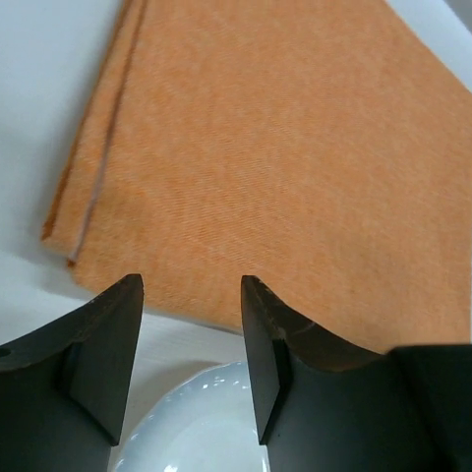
Question: fingers to the orange placemat located at (288, 167) how far
Report lengths in centimetres. Just the number.
Answer: 19.9

Question: Are my fingertips within 30 centimeters of the white plate located at (201, 424)? Write 1 for yes and 0 for no.
Answer: 1

